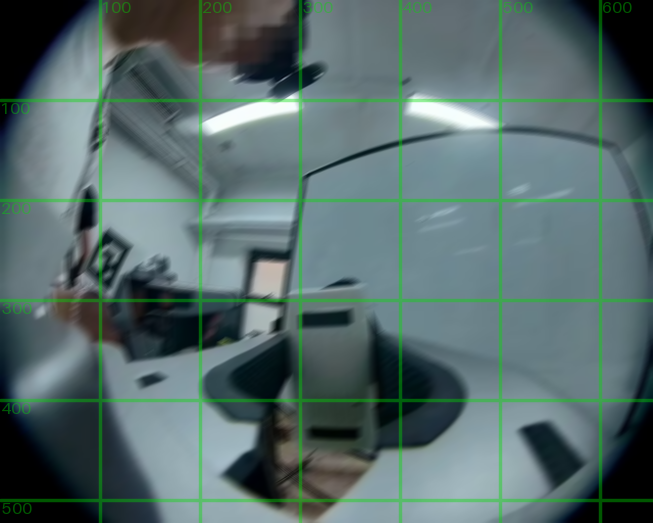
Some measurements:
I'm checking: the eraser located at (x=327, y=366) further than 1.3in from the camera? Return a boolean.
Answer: True
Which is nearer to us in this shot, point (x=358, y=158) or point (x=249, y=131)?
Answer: Point (x=358, y=158).
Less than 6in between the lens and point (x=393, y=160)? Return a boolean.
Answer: False
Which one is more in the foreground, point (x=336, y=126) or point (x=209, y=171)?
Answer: Point (x=336, y=126).
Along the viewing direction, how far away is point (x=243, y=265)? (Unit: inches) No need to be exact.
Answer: 101in.
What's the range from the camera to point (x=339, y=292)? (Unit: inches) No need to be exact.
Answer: 4in.
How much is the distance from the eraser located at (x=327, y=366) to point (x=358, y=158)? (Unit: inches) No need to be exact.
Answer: 22in.
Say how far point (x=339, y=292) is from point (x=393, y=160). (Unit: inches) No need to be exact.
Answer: 18in.
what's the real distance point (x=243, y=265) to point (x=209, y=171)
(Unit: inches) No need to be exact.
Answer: 75in.
